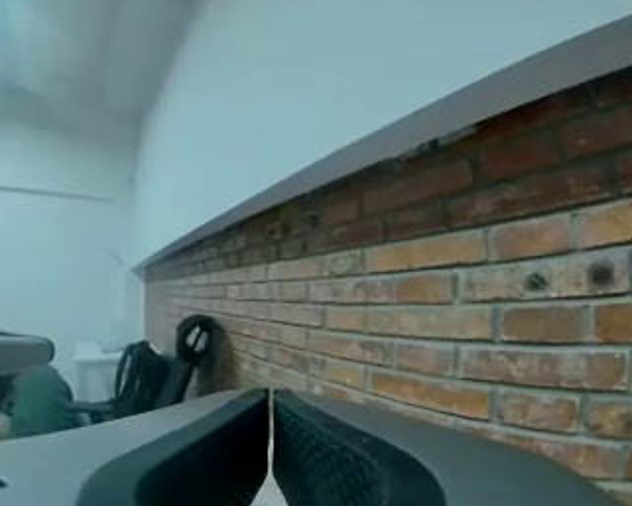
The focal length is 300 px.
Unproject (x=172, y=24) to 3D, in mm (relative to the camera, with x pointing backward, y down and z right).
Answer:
(-1702, -1700, -1022)

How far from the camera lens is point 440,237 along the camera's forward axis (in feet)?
1.580

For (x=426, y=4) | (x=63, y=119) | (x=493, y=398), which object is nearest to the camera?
(x=426, y=4)

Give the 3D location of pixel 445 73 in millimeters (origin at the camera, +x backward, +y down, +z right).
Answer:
(-321, -216, 164)

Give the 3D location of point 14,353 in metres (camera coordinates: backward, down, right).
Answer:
(-0.168, 0.087, -0.245)

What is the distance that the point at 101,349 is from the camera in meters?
1.739

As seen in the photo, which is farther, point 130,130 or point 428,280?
point 130,130

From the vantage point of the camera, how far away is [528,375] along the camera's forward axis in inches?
14.18

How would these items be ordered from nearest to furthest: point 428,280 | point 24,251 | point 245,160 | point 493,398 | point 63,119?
point 493,398, point 428,280, point 245,160, point 24,251, point 63,119

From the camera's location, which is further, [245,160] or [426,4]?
[245,160]

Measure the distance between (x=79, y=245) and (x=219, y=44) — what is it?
250.3 centimetres

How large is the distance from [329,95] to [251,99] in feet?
1.102

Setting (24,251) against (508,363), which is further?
(24,251)

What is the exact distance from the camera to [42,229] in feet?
7.024

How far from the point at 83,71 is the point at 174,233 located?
90.13 inches

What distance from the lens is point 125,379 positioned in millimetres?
1455

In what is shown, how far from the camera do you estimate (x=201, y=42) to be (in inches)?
46.44

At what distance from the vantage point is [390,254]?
0.557m

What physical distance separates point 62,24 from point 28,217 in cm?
176.8

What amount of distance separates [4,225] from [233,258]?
2702 mm

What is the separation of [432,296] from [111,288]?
3025mm

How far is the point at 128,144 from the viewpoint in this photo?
107.89 inches

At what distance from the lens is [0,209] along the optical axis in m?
1.873
